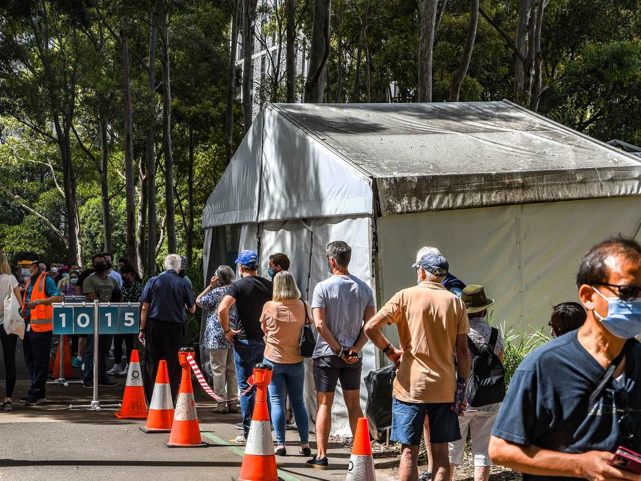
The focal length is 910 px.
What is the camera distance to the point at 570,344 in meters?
2.85

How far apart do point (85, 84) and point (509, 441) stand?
3240cm

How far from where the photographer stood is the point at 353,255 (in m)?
9.40

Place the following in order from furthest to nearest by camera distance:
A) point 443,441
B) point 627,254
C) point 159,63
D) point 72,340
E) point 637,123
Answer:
point 159,63, point 637,123, point 72,340, point 443,441, point 627,254

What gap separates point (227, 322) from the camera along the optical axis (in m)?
9.11

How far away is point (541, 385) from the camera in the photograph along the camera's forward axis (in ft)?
9.25

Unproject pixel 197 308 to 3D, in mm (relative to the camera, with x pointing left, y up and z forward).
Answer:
(2089, -1149, 15469)

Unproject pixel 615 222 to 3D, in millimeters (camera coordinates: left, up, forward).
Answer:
(-3385, 211, 10456)

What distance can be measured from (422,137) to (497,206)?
71.3 inches

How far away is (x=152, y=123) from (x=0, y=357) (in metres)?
15.3

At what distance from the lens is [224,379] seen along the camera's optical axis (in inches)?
442

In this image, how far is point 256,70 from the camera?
214 feet

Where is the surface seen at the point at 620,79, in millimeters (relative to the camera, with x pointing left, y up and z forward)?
(-9649, 5184, 29277)

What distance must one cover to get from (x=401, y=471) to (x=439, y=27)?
2534 cm

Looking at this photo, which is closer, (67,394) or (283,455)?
(283,455)

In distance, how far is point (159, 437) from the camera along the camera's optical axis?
9.47 meters

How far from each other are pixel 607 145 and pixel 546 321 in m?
2.46

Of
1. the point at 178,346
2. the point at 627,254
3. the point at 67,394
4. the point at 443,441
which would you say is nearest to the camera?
the point at 627,254

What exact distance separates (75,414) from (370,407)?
164 inches

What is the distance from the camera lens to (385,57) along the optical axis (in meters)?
30.4

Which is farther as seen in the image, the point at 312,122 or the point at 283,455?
the point at 312,122

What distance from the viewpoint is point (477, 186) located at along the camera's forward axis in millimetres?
9658
